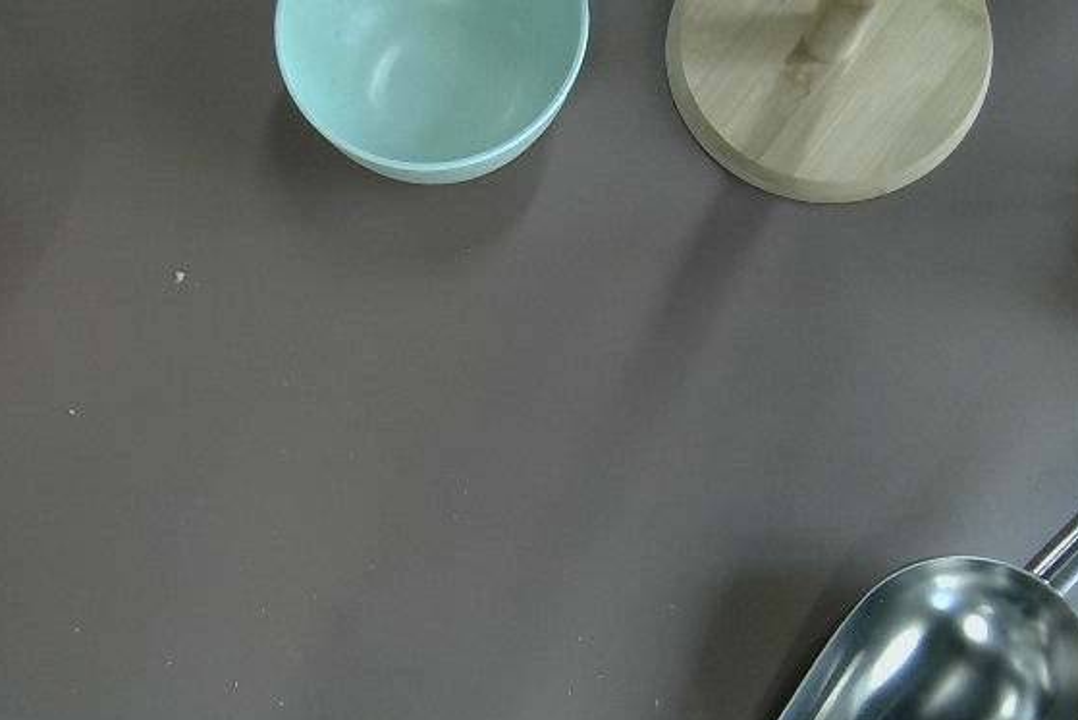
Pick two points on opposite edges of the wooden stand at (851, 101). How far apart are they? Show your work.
Real size ≈ 14.0 cm
Opposite edges: (675, 101), (982, 101)
Apparent size = 982 - 675 = 307 px
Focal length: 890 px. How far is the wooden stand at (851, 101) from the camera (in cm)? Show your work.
Depth = focal length · real size / apparent size = 890 · 14.0 / 307 = 40.6 cm
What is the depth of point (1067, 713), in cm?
34.5
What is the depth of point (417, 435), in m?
0.413
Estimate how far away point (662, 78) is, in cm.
42.9
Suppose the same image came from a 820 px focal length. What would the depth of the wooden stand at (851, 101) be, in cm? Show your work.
Depth = focal length · real size / apparent size = 820 · 14.0 / 307 = 37.4 cm
